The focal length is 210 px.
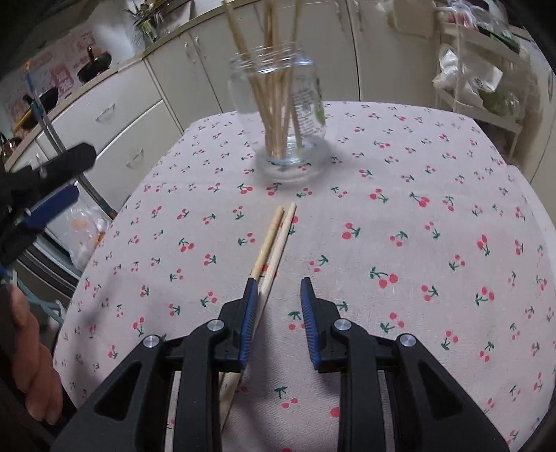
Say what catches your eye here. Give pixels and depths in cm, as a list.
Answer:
- jar (278,104): 15.5 cm
- tablecloth (434,222): 13.2 cm

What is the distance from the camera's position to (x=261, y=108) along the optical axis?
160 millimetres

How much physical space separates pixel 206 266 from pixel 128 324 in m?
0.09

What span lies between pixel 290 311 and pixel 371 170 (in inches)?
5.65

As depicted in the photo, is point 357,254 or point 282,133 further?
point 282,133

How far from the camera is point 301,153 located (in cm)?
19.9

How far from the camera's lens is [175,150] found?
306 millimetres

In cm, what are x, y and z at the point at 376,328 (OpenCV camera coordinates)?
(5.5, 5.4, 10.4)

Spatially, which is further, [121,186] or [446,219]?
[121,186]

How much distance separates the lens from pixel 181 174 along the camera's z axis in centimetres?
25.4

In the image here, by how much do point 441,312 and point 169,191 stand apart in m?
0.29

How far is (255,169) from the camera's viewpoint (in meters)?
0.22

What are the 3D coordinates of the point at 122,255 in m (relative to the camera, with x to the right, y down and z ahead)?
(-0.175, 0.024, 0.189)

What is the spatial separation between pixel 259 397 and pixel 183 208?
18.8cm

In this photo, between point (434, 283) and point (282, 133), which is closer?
point (434, 283)

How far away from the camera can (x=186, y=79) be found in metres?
0.89

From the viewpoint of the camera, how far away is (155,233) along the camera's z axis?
0.20m

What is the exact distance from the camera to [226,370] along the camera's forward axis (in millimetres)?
68
